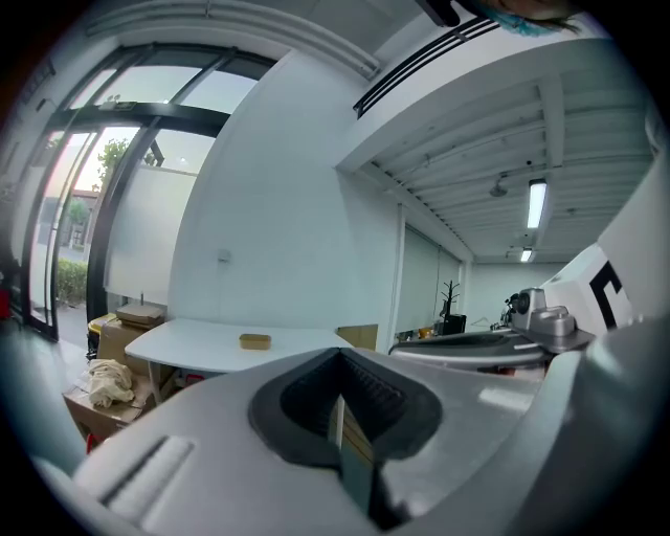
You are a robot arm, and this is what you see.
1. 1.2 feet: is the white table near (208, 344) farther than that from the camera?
yep
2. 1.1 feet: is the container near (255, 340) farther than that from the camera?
yep
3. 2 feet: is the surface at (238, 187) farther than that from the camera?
yep
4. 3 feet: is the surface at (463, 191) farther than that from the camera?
yep
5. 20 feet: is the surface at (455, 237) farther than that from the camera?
nope
